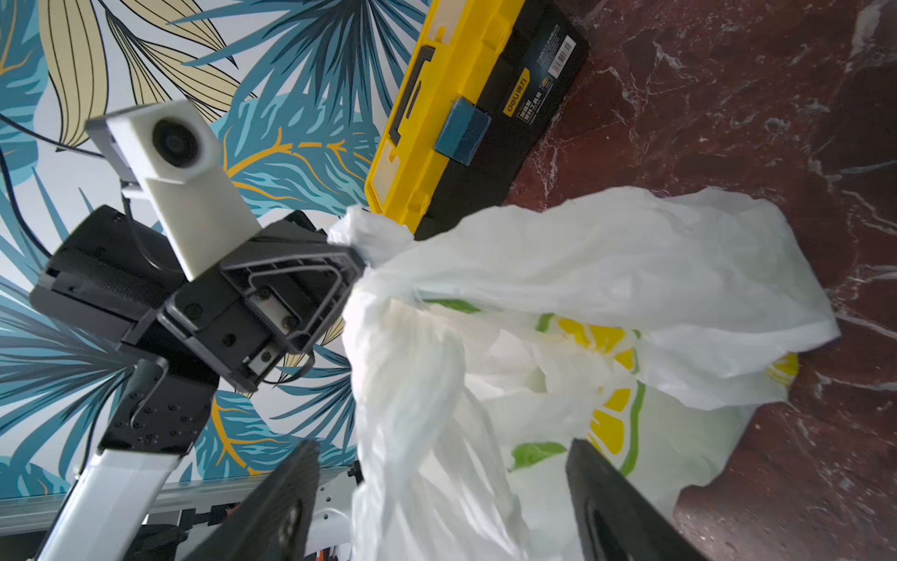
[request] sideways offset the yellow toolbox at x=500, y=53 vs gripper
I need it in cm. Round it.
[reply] right 7
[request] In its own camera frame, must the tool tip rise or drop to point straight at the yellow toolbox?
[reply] up
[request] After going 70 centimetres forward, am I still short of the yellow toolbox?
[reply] no
